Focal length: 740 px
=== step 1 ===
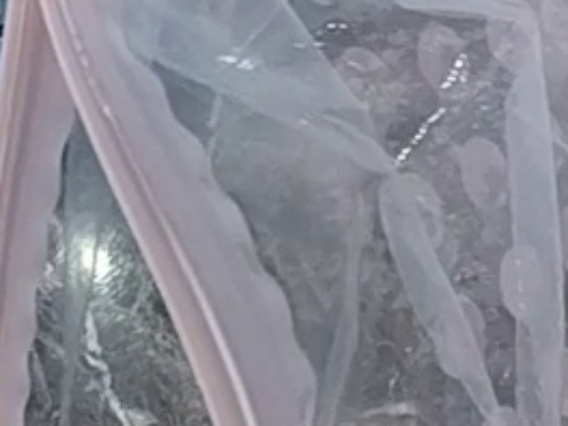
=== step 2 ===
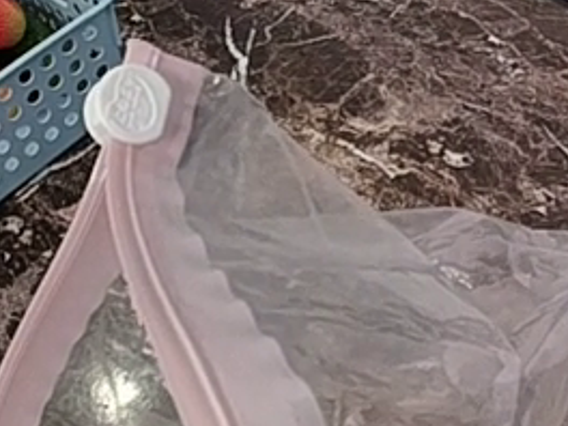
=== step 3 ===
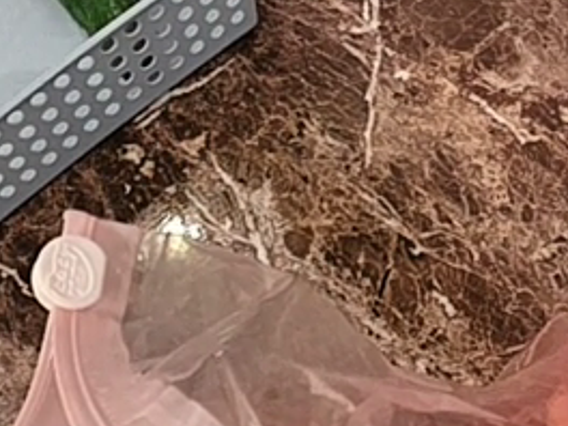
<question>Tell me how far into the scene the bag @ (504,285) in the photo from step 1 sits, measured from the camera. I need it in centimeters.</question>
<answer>It's 32cm away.</answer>
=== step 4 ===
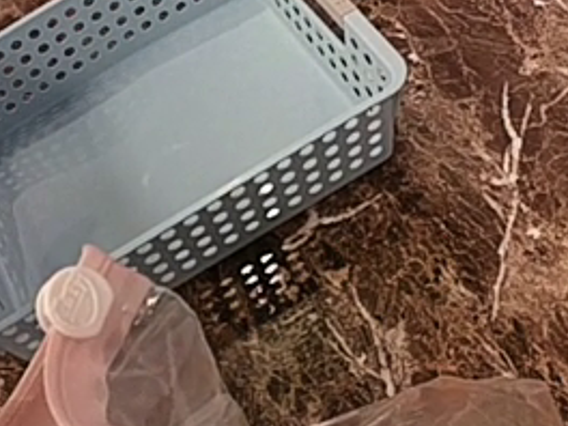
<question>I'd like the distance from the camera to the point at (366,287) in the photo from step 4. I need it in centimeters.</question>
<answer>Maybe 44cm.</answer>
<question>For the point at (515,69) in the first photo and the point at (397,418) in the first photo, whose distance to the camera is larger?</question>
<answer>The point at (515,69) in the first photo is further away.</answer>
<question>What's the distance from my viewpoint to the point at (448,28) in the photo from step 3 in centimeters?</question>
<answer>Depth: 42cm.</answer>
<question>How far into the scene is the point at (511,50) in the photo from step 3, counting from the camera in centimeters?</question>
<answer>41cm or so.</answer>
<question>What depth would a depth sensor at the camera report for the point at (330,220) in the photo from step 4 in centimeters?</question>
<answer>Its depth is about 46cm.</answer>
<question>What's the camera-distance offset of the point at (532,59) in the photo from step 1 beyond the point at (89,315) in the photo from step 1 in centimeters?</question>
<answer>The gap is 5cm.</answer>
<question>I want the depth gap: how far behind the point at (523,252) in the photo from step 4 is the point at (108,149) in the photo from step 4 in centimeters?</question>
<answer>8cm.</answer>
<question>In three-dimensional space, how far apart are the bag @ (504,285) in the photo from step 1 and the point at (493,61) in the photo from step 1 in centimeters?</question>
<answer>Just about 12cm.</answer>
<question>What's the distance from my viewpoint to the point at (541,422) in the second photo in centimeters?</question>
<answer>Maybe 30cm.</answer>
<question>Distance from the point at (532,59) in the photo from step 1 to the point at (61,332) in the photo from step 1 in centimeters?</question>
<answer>Roughly 27cm.</answer>
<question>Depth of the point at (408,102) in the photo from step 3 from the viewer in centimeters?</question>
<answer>It's roughly 41cm from the lens.</answer>
